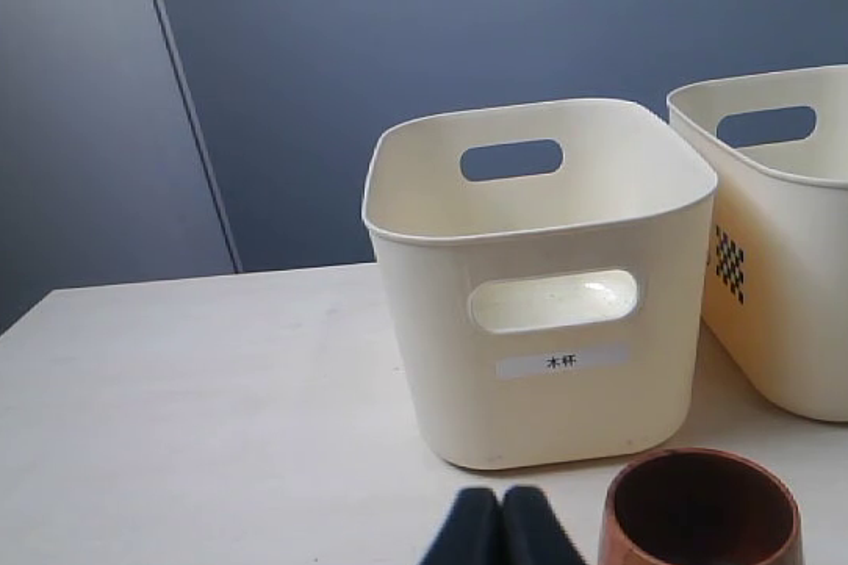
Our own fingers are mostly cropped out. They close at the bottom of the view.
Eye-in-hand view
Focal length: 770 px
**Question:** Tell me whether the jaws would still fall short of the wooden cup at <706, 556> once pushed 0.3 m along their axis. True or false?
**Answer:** false

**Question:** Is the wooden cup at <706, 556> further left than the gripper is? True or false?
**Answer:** false

